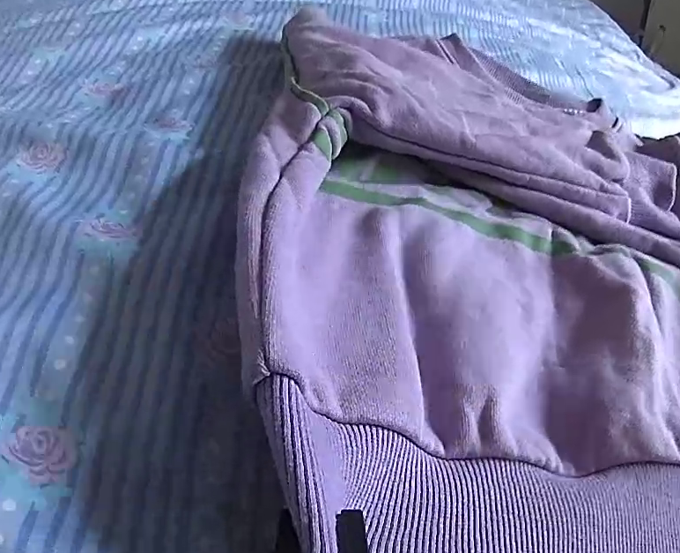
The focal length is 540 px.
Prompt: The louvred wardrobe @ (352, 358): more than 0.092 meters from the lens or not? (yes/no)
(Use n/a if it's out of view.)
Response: n/a

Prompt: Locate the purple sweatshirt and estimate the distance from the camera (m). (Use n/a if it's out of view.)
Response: (503, 339), 0.185 meters

